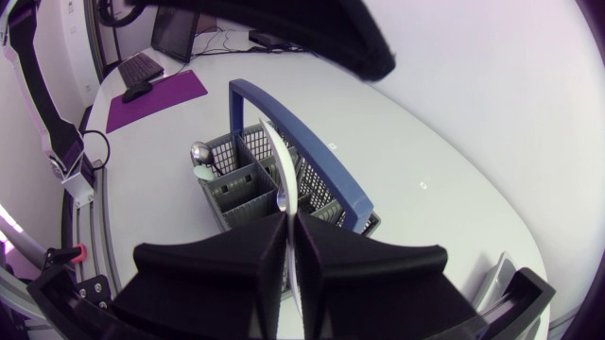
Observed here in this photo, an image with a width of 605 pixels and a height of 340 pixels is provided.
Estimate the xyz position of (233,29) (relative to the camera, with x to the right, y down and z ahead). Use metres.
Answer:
(-0.424, -0.905, 1.264)

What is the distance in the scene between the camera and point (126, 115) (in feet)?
1.65

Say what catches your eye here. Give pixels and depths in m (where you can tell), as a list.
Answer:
- basket (248, 185): 0.288 m
- silver spoon (282, 201)

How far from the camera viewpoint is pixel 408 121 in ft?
2.00

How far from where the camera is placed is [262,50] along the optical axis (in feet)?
2.95

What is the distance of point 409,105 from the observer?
653 millimetres

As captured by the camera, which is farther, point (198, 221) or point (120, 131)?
point (120, 131)

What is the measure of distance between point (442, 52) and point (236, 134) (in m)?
0.62

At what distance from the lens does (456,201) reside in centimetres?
39.8

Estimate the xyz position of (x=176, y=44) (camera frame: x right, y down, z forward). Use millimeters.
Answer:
(-534, -521, 771)

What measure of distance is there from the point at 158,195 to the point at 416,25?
32.32 inches

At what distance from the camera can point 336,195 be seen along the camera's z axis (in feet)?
0.46

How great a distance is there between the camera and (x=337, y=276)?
42 millimetres

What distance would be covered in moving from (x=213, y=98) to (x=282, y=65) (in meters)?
0.34

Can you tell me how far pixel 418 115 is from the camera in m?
0.64

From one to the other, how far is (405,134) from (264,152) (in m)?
0.43

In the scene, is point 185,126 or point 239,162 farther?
point 185,126

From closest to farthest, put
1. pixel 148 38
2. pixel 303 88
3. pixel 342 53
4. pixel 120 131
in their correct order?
pixel 342 53 < pixel 120 131 < pixel 303 88 < pixel 148 38
